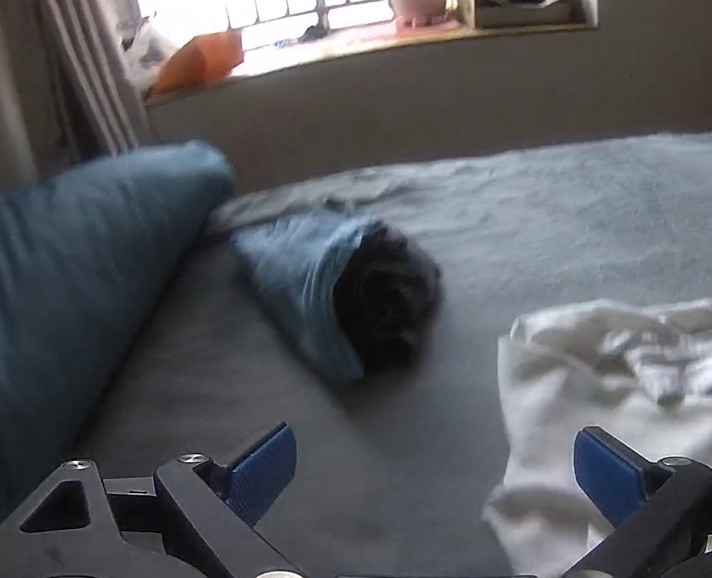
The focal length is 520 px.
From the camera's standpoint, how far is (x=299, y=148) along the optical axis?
5.132ft

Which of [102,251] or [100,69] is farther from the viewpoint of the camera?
[100,69]

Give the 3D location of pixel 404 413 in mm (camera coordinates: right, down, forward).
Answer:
(45, 119, 493)

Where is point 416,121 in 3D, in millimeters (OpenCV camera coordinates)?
(172, -508, 1526)

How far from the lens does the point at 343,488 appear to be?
43.5 centimetres

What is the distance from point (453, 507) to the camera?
396mm

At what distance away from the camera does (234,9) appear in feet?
6.427

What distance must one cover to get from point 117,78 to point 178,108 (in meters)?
0.231

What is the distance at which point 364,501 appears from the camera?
16.54 inches

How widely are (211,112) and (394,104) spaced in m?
0.561

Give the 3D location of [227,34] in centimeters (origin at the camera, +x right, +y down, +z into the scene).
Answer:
(-44.4, -82.3, 153.9)

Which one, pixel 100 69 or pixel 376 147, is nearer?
pixel 100 69

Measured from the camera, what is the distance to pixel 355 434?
484 millimetres

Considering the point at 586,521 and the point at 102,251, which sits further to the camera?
the point at 102,251

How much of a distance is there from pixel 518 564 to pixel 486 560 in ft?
0.083

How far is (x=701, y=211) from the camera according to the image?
2.193 ft

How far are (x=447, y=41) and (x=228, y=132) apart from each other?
0.708 metres

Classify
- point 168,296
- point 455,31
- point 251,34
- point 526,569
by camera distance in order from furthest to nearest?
point 251,34 → point 455,31 → point 168,296 → point 526,569

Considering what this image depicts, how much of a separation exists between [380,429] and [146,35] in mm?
1754

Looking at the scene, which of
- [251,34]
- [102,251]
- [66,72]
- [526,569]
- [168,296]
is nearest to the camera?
[526,569]

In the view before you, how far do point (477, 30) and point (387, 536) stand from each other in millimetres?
1515

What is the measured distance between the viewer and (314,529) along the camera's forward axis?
408 mm

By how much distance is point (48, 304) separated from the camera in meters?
0.539
